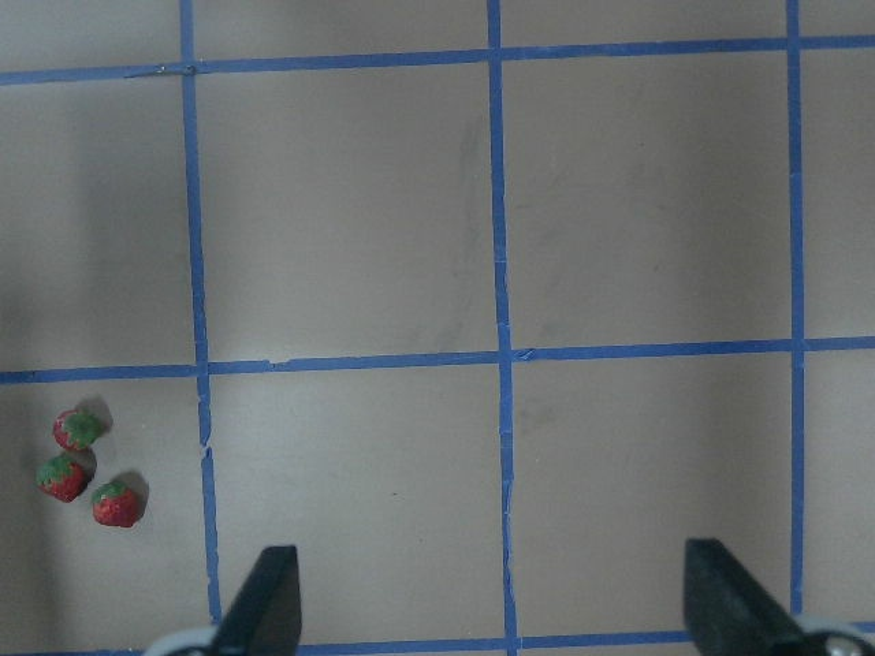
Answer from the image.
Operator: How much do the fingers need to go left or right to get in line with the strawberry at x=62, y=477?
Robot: Left: 31 centimeters
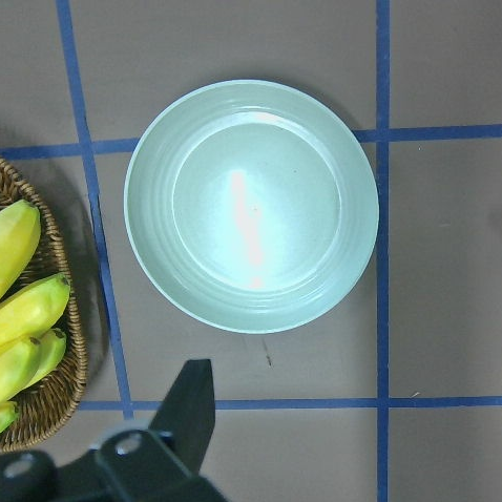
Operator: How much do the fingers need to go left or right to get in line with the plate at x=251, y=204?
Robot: Left: 8 centimeters
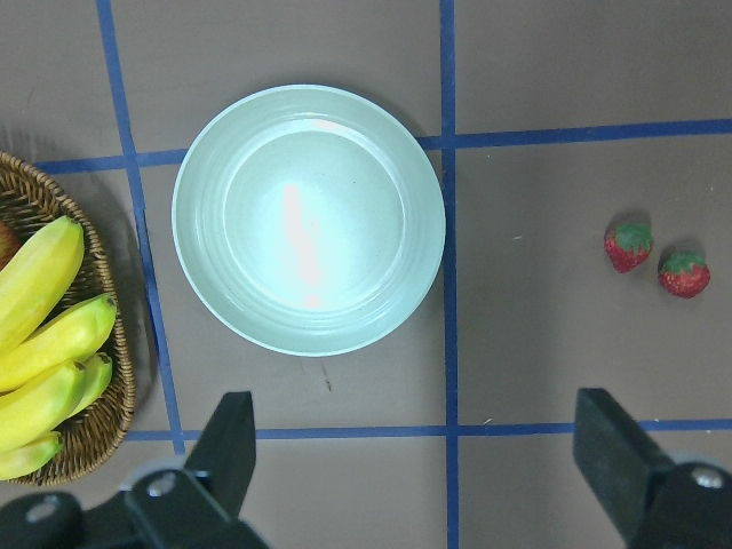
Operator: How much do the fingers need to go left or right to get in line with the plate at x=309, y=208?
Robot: Left: 7 centimeters
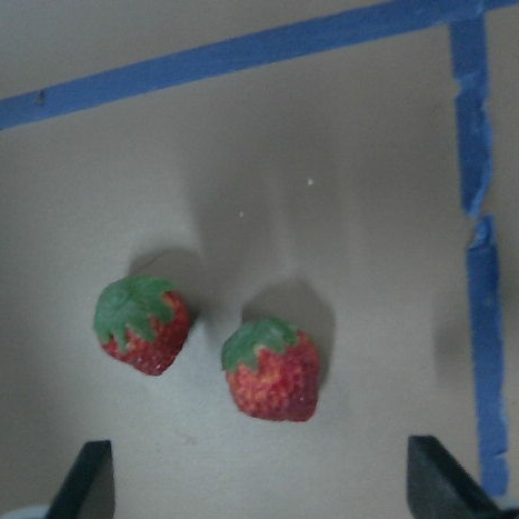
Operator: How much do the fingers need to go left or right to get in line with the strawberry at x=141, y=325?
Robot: Left: 4 centimeters
